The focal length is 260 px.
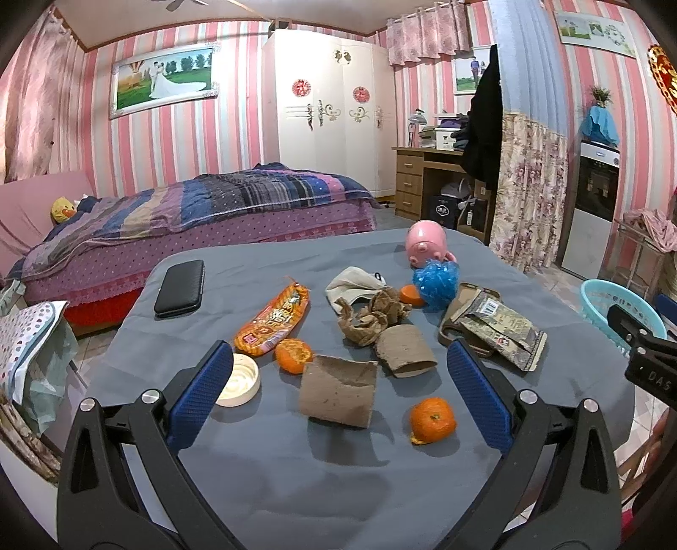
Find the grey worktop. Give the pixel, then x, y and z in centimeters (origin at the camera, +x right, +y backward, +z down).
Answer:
(262,474), at (-5.9, -15.0, 15.9)

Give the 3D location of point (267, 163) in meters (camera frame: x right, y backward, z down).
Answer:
(-0.838, -2.845, -1.252)

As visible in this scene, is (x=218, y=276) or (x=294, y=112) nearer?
(x=218, y=276)

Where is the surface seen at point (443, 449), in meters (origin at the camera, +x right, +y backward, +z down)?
(0.086, -0.164, 0.148)

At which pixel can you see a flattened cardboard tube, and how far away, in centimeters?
(337, 391), 17.9 centimeters

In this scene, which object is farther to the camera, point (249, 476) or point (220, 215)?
point (220, 215)

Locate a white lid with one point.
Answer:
(236, 380)

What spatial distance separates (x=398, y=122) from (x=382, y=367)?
342.6 cm

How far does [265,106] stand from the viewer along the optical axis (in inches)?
100.89

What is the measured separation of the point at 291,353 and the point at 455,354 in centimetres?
18.4

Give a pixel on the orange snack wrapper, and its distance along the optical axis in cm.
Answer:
[273, 318], 32.6 cm

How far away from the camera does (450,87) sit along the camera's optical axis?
213.9 centimetres

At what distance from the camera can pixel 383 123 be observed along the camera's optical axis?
286.0 centimetres

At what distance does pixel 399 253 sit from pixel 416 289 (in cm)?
14.8

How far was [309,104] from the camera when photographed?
92.30 inches

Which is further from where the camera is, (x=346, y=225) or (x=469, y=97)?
(x=469, y=97)

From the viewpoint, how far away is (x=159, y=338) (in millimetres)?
285

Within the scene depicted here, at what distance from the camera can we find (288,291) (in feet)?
1.22

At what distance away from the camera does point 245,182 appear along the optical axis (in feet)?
4.47

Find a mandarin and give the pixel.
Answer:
[433, 421]

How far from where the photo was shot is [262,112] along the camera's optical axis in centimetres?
263.8

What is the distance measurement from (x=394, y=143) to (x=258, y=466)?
11.471 feet
